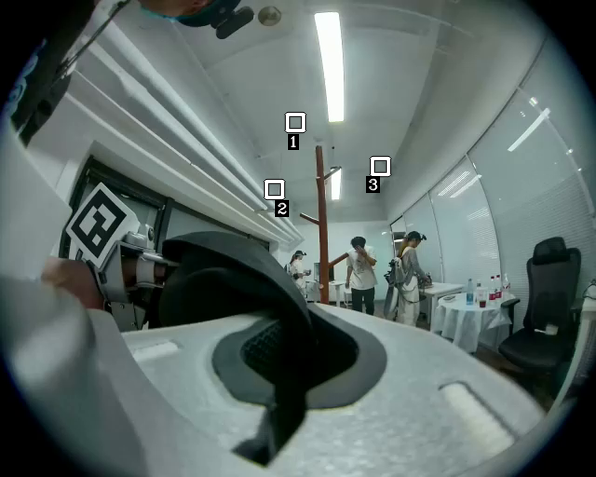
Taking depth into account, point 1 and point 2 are 170 cm apart.
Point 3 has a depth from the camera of 317 cm.
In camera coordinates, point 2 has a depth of 343 cm.
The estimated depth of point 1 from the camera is 204 cm.
